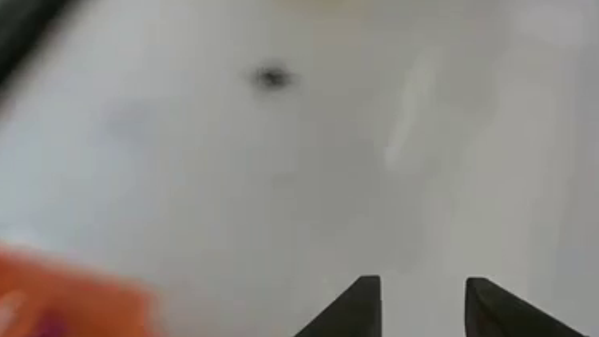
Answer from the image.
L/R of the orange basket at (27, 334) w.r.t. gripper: left
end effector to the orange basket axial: 16.5 centimeters
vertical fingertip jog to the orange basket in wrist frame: down by 11.9 centimeters
